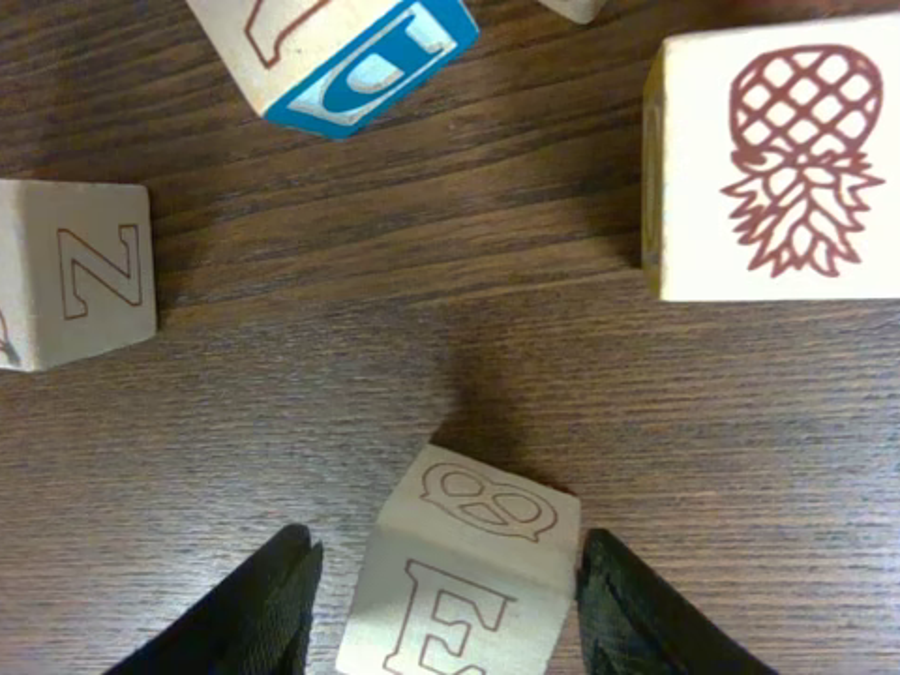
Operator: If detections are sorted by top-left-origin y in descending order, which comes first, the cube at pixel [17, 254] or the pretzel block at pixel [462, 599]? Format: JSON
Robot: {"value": "the pretzel block"}
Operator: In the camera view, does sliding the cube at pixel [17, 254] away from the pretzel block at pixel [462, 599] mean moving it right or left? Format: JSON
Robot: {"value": "left"}
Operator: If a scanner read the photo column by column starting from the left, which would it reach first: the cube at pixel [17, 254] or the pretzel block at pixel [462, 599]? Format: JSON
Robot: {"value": "the cube"}
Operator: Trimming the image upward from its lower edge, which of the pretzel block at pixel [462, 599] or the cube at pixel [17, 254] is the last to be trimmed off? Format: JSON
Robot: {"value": "the cube"}
